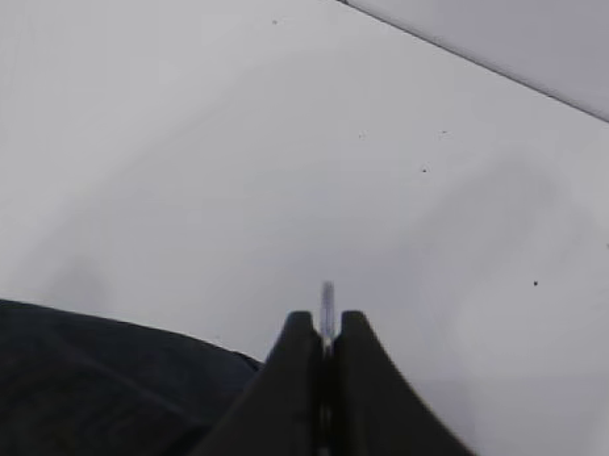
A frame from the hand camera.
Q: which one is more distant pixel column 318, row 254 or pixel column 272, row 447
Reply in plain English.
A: For pixel column 318, row 254 versus pixel column 272, row 447, the deeper object is pixel column 318, row 254.
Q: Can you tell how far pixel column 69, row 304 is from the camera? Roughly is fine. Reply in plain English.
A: The distance between the lens and pixel column 69, row 304 is 0.35m.
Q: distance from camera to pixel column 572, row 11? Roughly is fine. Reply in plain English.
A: Measured from the camera, pixel column 572, row 11 is 0.25m away.
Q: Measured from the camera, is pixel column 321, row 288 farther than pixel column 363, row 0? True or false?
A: false
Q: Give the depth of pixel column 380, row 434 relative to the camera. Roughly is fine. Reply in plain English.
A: The scene depth at pixel column 380, row 434 is 0.08m.
